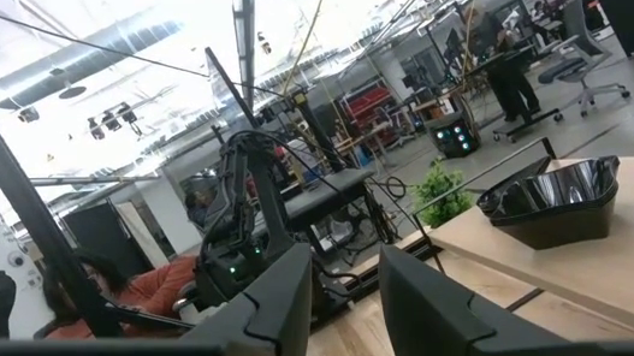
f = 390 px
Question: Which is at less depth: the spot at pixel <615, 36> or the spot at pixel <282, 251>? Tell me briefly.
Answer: The spot at pixel <282, 251>.

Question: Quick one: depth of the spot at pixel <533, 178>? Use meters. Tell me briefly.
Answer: Approximately 0.37 m.

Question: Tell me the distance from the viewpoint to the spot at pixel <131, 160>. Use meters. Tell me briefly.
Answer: About 4.27 m.

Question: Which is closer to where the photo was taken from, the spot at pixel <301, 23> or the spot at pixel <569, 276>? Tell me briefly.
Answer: It's the spot at pixel <569, 276>.

